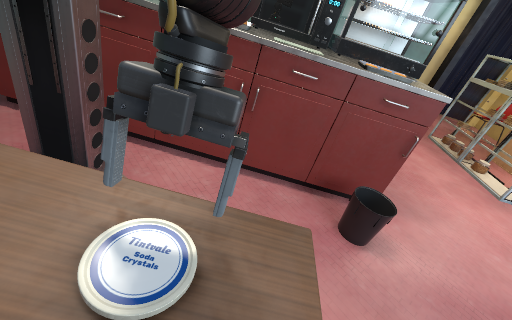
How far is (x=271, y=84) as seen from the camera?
4.505 ft

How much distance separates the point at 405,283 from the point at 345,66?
1.173 m

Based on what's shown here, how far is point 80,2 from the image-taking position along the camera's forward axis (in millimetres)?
647

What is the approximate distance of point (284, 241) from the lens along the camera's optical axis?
0.337 metres

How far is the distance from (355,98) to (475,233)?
5.020ft

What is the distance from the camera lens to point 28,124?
818 millimetres

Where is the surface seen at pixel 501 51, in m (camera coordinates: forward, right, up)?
(4.846, 4.781, 2.113)

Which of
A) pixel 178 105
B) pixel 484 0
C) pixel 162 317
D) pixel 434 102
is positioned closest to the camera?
pixel 178 105

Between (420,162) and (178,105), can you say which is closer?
(178,105)

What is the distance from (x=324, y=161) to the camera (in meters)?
1.588

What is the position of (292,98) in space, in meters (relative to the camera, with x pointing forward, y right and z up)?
(1.399, 0.205, 0.346)

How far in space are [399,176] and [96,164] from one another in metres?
2.430

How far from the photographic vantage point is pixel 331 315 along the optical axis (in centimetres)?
104.9

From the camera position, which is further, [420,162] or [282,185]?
[420,162]

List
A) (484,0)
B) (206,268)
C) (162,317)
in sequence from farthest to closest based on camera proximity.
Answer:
(484,0) → (206,268) → (162,317)

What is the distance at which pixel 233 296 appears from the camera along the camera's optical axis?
0.257m

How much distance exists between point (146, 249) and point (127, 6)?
140.6cm

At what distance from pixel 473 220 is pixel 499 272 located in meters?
0.566

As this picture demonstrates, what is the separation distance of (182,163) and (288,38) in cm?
106.2

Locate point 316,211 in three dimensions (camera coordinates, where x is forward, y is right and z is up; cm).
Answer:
(159.3, 38.7, -33.0)

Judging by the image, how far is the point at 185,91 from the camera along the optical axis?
0.207 metres

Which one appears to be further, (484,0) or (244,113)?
(484,0)

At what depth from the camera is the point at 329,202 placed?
1.711 metres
